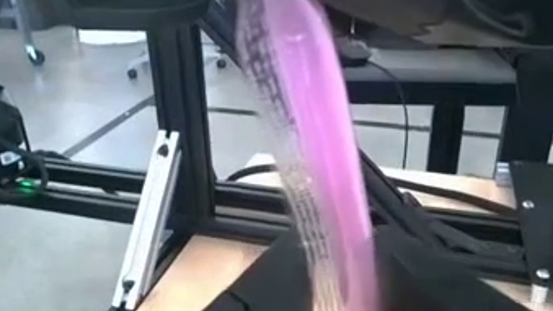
From the look of it, point <392, 241> is 9.6 cm from the camera.
Looking through the camera, point <539, 96> is about 61.0 cm away.
The camera is separated from point <101, 153> by 249.2 cm.
The estimated depth of point <181, 217> from the camera is 52.0 cm.
Of point <221, 274> and point <315, 39>, the shallower in depth is point <315, 39>.
Point <454, 54> has a depth from the camera of 81.8 cm.
A straight line from point <101, 153> to point <221, 274> would be 216.4 cm long.
The straight-line distance between point <539, 96> and point <181, 217> is 43.2 cm.
